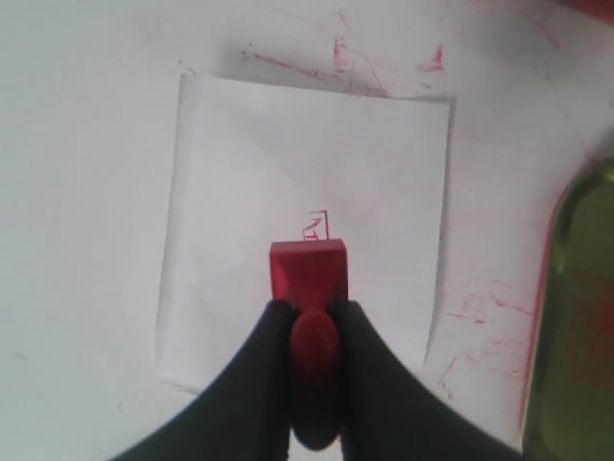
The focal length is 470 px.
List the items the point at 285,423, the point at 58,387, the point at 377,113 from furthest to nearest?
the point at 58,387
the point at 377,113
the point at 285,423

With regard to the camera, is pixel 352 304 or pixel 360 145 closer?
pixel 352 304

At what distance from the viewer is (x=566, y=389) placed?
188 millimetres

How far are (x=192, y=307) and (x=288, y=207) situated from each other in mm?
60

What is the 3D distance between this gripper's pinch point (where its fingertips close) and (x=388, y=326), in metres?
0.08

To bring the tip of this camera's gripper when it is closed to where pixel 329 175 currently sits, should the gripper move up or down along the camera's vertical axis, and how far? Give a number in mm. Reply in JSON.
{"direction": "up", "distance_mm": 45}

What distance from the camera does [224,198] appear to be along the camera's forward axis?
194mm

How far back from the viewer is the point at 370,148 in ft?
0.61

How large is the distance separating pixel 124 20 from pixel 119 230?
0.281 ft

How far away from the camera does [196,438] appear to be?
2.49 inches

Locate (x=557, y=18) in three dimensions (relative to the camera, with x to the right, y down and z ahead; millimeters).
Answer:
(92, -69, 173)

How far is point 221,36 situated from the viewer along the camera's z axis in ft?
0.61

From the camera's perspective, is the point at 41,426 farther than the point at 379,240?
Yes

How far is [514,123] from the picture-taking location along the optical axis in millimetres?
179

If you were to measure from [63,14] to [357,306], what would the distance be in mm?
171

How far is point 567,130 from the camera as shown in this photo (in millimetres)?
178

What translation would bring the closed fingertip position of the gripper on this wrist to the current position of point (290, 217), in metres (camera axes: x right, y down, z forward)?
(-0.008, -0.028, 0.072)

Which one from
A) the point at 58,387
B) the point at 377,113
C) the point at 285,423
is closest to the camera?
the point at 285,423

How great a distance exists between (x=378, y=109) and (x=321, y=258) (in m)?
0.09

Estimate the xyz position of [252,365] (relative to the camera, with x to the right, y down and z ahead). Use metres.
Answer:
(-0.010, 0.028, 0.085)

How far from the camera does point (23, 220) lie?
0.21 meters

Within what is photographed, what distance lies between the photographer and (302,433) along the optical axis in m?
0.10

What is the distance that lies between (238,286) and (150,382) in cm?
6.0

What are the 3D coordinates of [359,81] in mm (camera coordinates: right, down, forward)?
(21, -49, 183)

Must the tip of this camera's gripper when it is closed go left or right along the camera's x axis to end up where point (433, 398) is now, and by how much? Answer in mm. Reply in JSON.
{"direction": "right", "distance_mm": 18}

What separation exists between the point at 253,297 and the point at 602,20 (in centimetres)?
16.8

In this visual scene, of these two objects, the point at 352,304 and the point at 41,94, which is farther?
the point at 41,94
